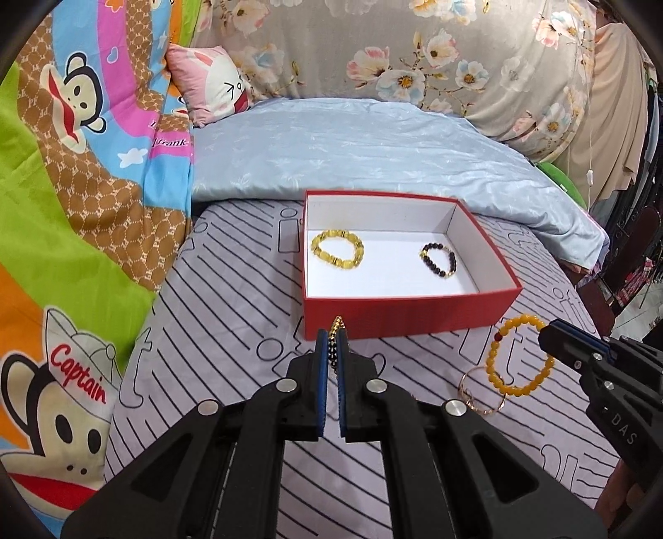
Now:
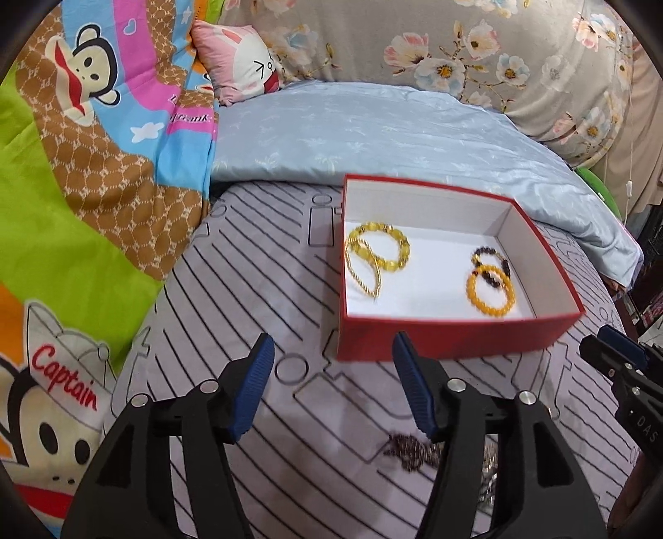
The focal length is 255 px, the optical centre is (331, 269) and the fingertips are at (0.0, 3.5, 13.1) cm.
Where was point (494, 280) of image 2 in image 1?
[440, 270]
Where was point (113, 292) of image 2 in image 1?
[114, 300]
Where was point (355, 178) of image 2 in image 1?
[314, 194]
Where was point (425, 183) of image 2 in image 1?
[377, 193]
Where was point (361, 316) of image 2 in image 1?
[316, 298]
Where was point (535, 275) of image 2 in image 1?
[479, 262]
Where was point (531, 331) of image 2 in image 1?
[475, 306]
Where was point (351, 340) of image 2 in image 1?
[312, 319]
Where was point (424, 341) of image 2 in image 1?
[376, 318]
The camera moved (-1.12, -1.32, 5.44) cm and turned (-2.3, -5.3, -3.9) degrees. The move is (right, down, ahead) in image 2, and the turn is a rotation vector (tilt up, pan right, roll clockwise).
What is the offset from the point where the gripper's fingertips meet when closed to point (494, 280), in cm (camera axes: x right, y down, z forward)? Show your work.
Same point in image 1: (440, 270)
Lens distortion: too large to triangulate
Estimated depth ≈ 24.5 cm
Right of the camera ≈ 18.3 cm
Down from the camera ≈ 1.3 cm
From the fingertips = (right, down, depth) − fingertips = (18.3, 1.3, 24.5) − (0.0, 3.5, 13.1) = (18.3, -2.2, 11.4) cm
Between the fingers? no
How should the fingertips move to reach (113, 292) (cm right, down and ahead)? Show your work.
Same point in image 1: (114, 300)
Lens distortion: too large to triangulate
Estimated depth ≈ 19.9 cm
Right of the camera ≈ -23.6 cm
Down from the camera ≈ 2.5 cm
From the fingertips = (right, down, depth) − fingertips = (-23.6, 2.5, 19.9) − (0.0, 3.5, 13.1) = (-23.6, -1.0, 6.8) cm
Between the fingers? no
